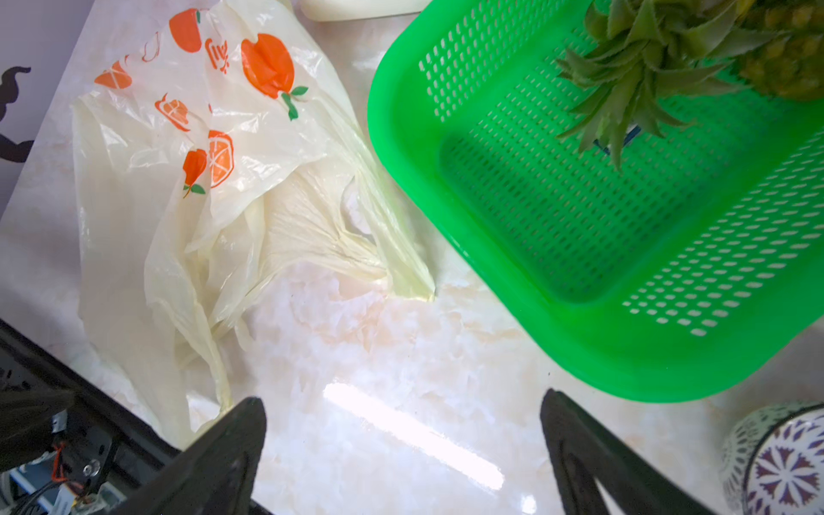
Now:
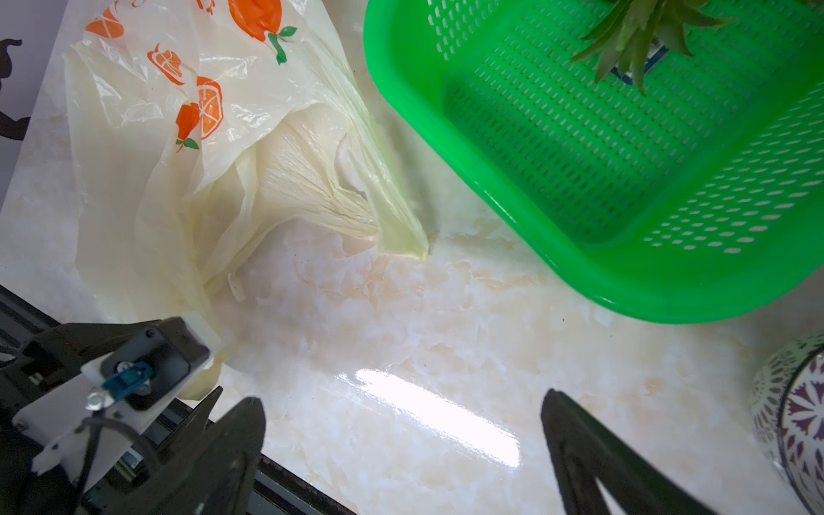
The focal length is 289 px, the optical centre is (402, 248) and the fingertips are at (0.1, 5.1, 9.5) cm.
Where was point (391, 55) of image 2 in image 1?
[392, 128]
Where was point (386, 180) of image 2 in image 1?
[393, 227]
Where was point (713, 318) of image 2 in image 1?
[679, 398]
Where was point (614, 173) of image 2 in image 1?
[596, 236]
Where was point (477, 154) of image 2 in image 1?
[460, 217]
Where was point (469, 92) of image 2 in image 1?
[464, 150]
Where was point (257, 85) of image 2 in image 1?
[269, 139]
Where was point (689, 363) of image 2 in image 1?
[666, 421]
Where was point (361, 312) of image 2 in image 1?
[355, 356]
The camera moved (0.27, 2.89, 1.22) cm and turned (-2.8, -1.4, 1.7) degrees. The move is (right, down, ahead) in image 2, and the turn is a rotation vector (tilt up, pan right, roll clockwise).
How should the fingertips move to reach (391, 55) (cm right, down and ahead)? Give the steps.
In image 1: (392, 128)
Lens distortion: small
Corrected for the turn = (392, 128) rotated by (2.8, 1.4, -1.7) degrees = (395, 111)
Parallax in y = 111 - 55 = 56 px
Pixels from centre = 111 - 248 = -137 px
Depth = (focal length * move down - pixels from centre * move ahead) / parallax = (289 * 2.89 - (-137) * 1.22) / 56 = (835.21 - (-167.14)) / 56 = 1002.35 / 56 = 17.9 cm
Right of the camera ≈ -0.7 cm
Down from the camera ≈ -11.1 cm
From the fingertips = (right, down, depth) - fingertips = (-0.7, -11.1, 17.9) - (0.1, 5.1, 9.5) = (-0.8, -16.2, 8.4) cm
Between the fingers? no
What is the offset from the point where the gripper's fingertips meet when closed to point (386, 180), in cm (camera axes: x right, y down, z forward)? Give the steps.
In image 1: (393, 227)
Lens distortion: small, but non-square pixels can throw off triangulation
Depth ≈ 26.7 cm
Right of the camera ≈ -1.5 cm
Down from the camera ≈ -5.8 cm
From the fingertips = (right, down, depth) - fingertips = (-1.5, -5.8, 26.7) - (0.1, 5.1, 9.5) = (-1.6, -10.9, 17.2) cm
Between the fingers? no
